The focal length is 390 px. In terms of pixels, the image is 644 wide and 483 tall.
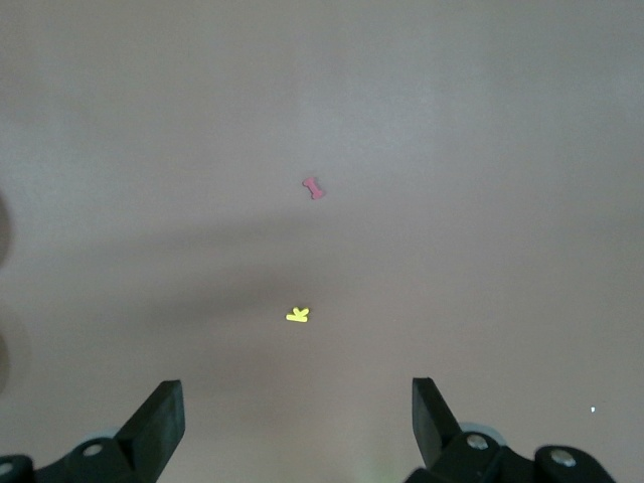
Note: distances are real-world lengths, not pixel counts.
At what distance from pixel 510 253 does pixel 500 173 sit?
0.412 ft

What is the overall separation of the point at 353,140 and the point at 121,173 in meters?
0.345

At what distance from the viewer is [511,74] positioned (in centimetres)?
55.8

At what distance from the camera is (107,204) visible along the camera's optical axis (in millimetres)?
577

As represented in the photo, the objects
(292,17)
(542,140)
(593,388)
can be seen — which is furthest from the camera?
(593,388)

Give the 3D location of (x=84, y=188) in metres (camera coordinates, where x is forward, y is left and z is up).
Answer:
(0.571, 0.356, 0.081)

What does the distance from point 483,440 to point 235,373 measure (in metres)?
0.585

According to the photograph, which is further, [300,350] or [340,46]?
[300,350]

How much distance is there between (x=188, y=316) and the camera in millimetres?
613

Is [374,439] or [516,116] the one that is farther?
[374,439]

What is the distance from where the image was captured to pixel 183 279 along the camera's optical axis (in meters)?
0.602

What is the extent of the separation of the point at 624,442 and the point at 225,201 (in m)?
0.792

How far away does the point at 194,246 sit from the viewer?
23.33 inches

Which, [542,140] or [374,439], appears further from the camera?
[374,439]

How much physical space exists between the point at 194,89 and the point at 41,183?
267mm

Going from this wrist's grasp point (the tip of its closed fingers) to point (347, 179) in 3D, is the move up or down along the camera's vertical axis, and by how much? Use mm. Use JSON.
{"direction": "up", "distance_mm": 154}

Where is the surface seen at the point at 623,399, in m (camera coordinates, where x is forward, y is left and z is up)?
(0.660, -0.511, -0.268)

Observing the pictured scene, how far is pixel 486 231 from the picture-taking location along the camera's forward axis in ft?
1.970

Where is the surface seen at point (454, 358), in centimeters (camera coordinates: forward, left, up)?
(63.8, -21.4, -19.0)

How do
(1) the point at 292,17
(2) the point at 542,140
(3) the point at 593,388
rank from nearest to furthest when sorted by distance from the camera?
(1) the point at 292,17 → (2) the point at 542,140 → (3) the point at 593,388

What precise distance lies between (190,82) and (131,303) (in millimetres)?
347

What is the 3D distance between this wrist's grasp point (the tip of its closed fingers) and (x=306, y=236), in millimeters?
437

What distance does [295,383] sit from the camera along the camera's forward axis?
0.639 metres

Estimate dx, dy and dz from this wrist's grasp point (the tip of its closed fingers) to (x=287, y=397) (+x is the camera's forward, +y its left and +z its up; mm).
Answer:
(480, 51, -197)

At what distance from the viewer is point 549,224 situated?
1.971 ft

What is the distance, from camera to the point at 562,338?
0.637 m

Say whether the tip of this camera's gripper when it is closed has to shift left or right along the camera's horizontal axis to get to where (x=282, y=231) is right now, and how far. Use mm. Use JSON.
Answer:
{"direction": "left", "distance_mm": 53}
